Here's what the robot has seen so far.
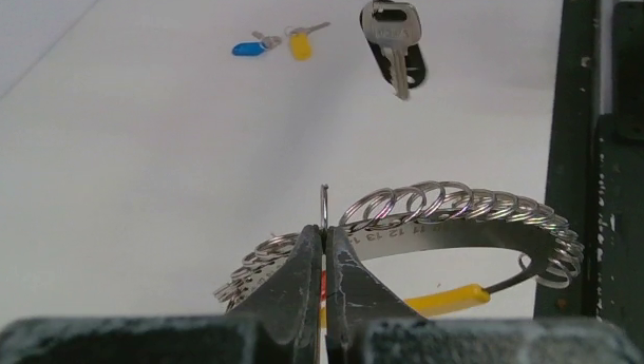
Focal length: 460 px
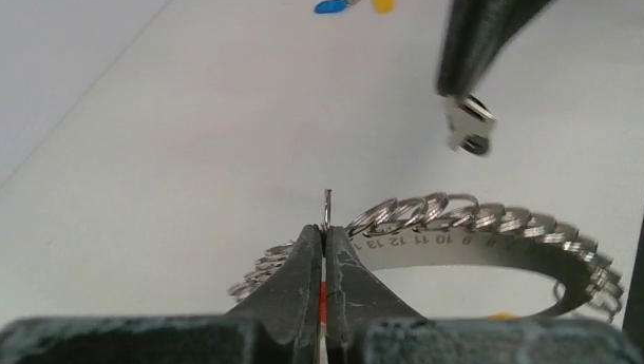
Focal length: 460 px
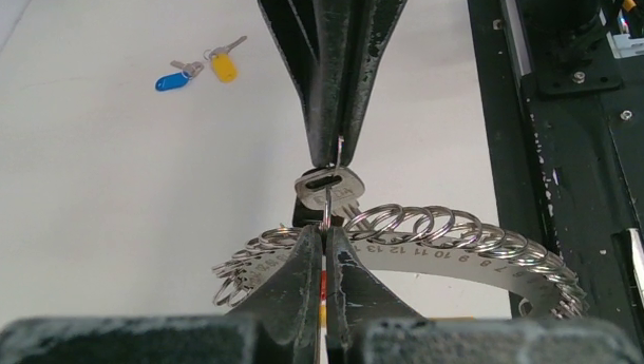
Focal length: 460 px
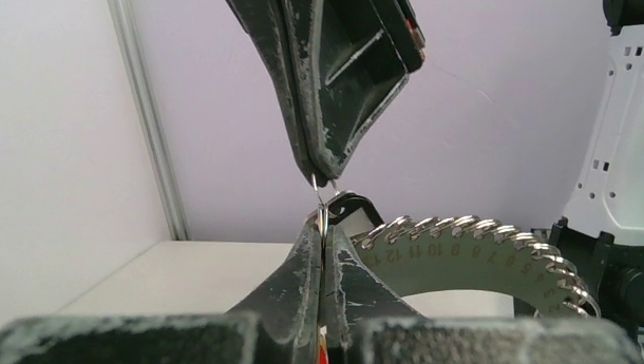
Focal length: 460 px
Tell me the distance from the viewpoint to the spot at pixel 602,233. 0.403 m.
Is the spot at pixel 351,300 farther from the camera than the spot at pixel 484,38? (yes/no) No.
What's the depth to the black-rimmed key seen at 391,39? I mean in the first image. Depth: 0.188 m.
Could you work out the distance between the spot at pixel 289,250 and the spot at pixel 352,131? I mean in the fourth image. The distance is about 0.701 m.
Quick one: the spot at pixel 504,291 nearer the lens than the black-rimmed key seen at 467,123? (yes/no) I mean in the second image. No.
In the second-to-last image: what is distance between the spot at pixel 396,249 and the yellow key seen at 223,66 Estimated: 0.463 m.
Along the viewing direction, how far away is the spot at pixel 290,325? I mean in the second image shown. 0.071 m.
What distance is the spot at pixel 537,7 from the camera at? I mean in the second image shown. Roughly 0.167 m.
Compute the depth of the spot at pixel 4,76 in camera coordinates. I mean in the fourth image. Somewhere near 0.684 m.
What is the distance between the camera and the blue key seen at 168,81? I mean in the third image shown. Somewhere near 0.577 m.
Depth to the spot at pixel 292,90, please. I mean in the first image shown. I'd estimate 0.523 m.
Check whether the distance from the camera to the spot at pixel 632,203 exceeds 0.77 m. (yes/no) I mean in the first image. No.
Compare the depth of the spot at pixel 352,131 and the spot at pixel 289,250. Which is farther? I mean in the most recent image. Probably the spot at pixel 289,250.
